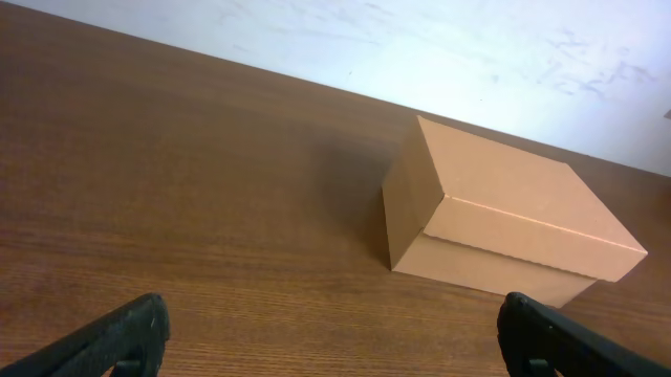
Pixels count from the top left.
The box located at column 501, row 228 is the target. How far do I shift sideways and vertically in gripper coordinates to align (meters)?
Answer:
0.138 meters right and 0.082 meters down
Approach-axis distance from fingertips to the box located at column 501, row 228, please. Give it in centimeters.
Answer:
~16.8 centimeters
